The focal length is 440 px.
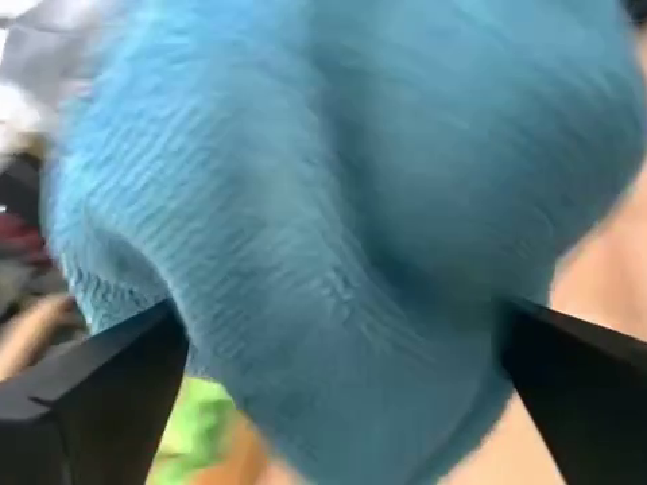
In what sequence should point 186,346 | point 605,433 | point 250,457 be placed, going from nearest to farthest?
point 605,433 < point 186,346 < point 250,457

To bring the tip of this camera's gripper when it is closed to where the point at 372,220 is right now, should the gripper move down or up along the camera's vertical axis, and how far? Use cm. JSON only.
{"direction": "up", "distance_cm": 2.5}

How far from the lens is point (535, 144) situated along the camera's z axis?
8.5 cm

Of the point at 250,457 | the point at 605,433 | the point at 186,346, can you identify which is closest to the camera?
the point at 605,433

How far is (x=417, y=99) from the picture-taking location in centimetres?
7.9

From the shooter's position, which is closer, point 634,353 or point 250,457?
point 634,353

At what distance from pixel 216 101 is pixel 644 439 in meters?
0.087

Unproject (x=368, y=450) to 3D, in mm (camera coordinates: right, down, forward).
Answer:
(11, 50, 104)

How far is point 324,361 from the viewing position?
92mm

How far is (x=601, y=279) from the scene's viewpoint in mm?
365

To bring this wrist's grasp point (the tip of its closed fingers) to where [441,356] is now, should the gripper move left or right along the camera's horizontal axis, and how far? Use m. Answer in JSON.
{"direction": "right", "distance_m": 0.022}

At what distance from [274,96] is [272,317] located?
0.138 ft

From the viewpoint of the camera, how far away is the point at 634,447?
0.069 m

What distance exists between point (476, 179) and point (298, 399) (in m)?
0.059

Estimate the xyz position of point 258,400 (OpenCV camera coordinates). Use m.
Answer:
(-0.015, 0.035, 0.096)

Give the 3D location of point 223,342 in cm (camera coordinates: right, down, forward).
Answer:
(-2.1, 2.1, 9.0)

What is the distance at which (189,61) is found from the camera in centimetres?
7.6

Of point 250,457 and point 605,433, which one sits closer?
point 605,433

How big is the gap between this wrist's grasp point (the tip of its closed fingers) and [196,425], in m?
0.437

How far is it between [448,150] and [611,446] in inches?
2.25

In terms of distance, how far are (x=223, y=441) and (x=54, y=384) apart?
0.436m

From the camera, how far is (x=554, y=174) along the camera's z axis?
88 millimetres

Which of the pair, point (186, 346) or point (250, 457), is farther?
point (250, 457)

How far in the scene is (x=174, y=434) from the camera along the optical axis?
49.7cm

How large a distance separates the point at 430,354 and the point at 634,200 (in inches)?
15.38

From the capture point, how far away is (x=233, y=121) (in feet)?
0.253

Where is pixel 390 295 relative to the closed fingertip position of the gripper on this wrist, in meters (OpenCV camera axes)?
(0.010, -0.009, -0.019)
